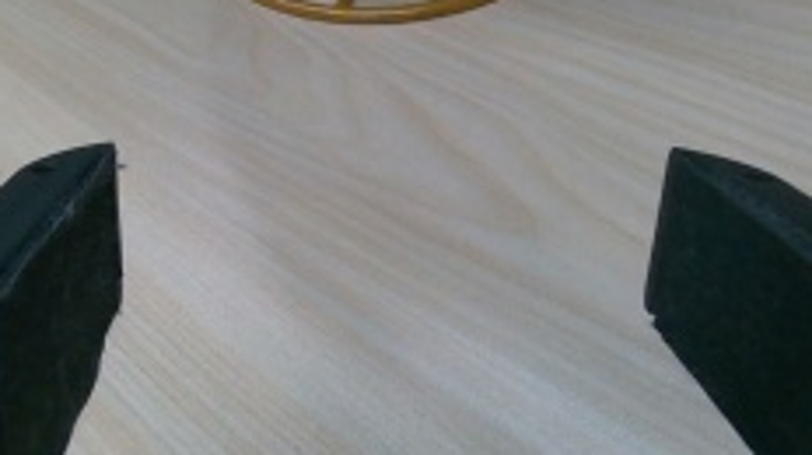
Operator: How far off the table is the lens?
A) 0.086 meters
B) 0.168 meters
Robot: B
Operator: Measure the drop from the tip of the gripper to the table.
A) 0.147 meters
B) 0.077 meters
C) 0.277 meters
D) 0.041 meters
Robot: B
